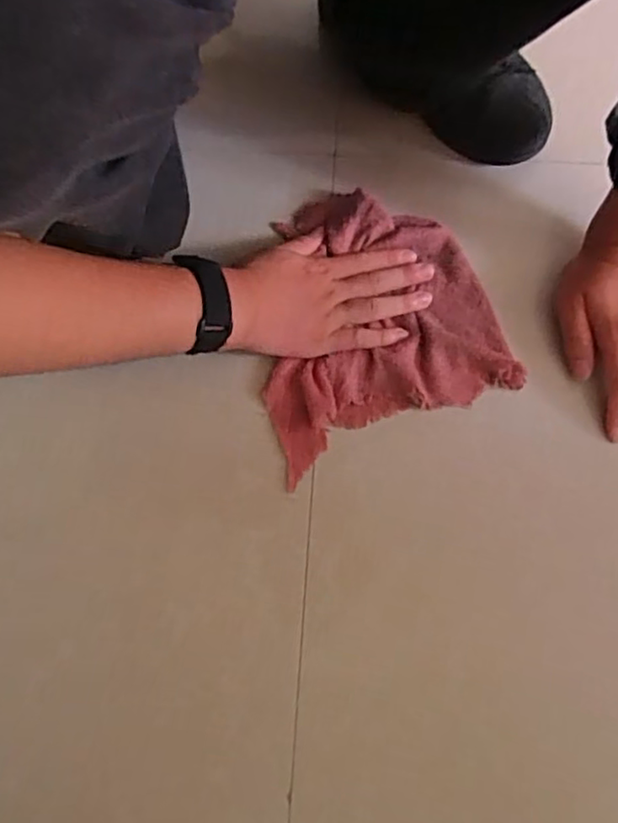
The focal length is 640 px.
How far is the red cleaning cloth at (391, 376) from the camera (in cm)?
54.4
